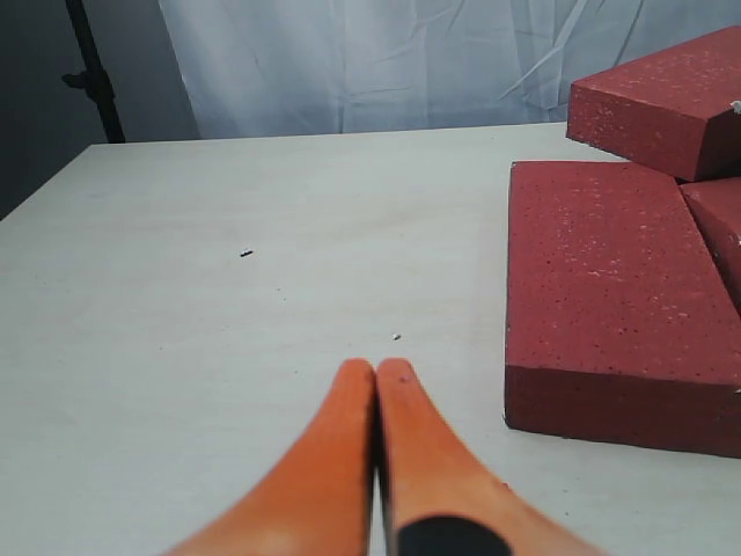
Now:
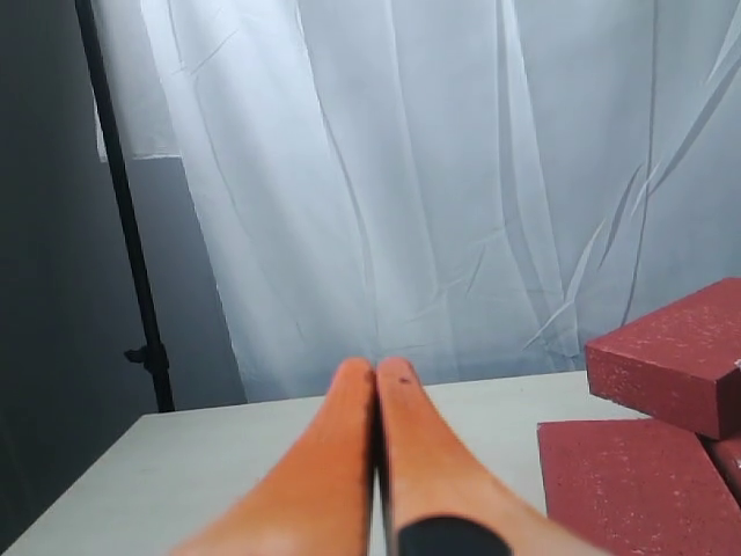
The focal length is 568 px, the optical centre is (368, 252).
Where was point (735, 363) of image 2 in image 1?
[731, 104]
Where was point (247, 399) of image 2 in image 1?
[200, 133]
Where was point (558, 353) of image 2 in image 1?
[535, 106]
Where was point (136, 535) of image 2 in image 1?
[91, 253]
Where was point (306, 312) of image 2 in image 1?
[265, 42]
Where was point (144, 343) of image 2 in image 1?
[83, 68]
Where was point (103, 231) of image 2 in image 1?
out of view
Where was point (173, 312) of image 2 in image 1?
[110, 32]
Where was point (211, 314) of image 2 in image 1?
[155, 38]
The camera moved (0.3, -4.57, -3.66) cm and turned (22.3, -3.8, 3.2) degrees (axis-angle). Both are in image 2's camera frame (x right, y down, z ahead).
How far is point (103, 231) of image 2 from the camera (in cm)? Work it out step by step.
Match in image 1: out of view, so can't triangulate
Estimated depth ~ 82.3 cm
